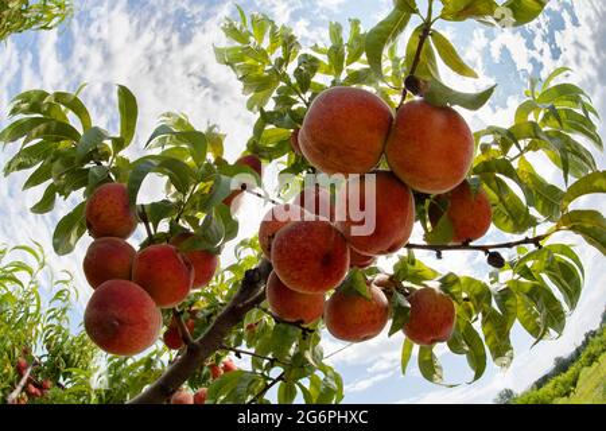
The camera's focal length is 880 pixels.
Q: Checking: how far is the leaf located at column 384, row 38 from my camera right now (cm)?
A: 73.0
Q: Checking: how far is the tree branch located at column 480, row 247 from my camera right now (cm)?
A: 80.0
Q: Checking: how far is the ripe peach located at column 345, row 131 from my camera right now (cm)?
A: 70.0
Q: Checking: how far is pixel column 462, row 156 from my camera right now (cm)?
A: 70.6
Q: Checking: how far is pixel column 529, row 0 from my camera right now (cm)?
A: 69.9
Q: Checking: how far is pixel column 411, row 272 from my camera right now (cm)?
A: 89.1
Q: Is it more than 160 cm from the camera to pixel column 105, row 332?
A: No
